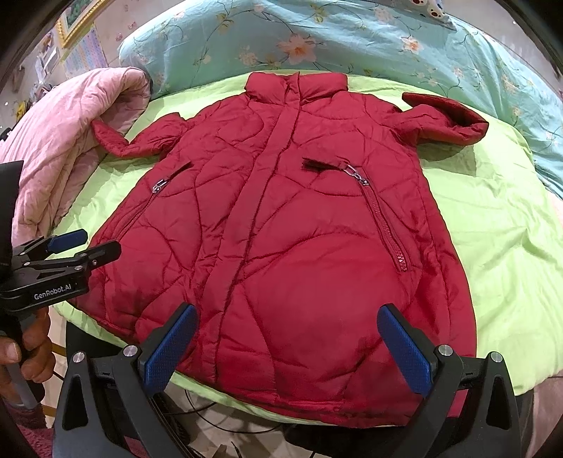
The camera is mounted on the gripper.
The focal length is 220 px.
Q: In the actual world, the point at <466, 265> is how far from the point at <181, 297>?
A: Around 34.5 cm
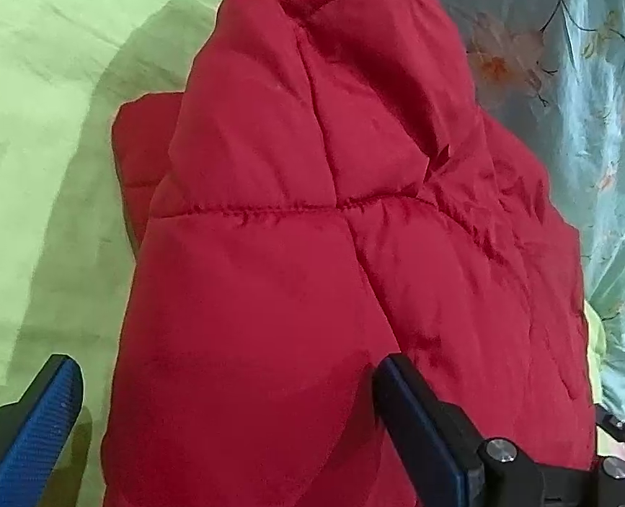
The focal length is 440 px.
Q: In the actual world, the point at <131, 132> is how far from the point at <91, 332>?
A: Around 8.5 cm
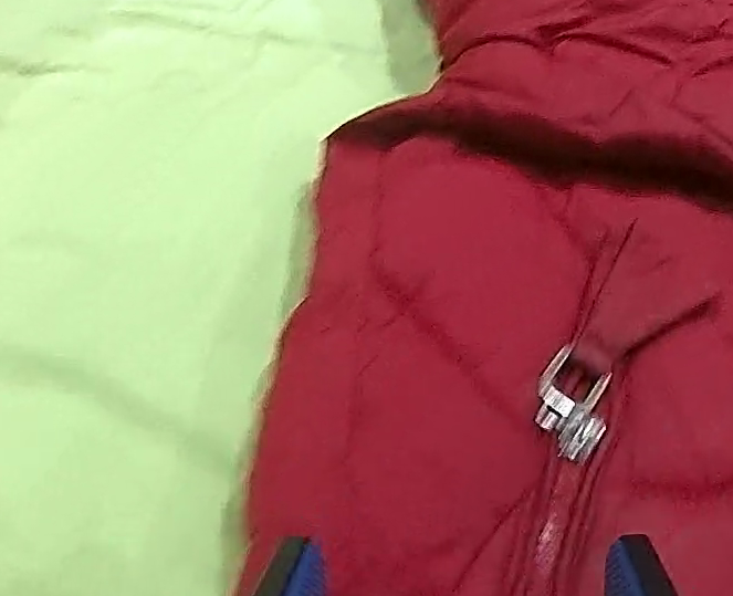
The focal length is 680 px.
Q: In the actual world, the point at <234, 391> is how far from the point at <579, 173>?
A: Around 14.3 cm
